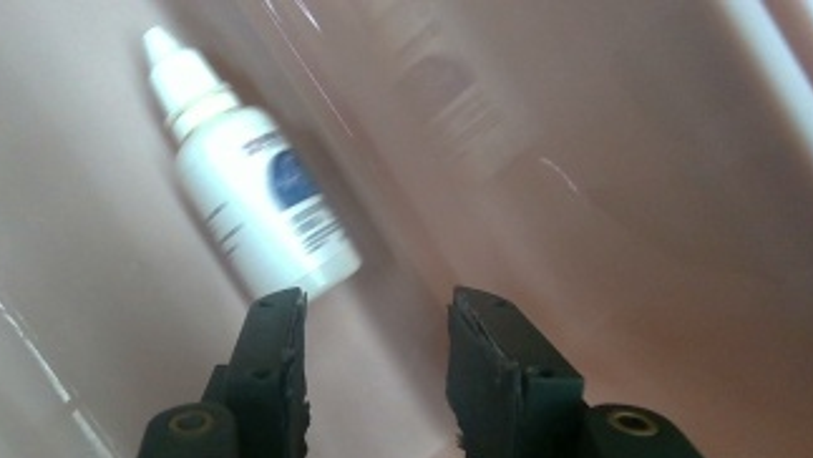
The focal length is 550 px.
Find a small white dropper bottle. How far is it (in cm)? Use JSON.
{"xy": [252, 189], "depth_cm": 15.4}
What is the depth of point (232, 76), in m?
0.165
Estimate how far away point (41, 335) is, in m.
0.161
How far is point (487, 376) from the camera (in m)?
0.087
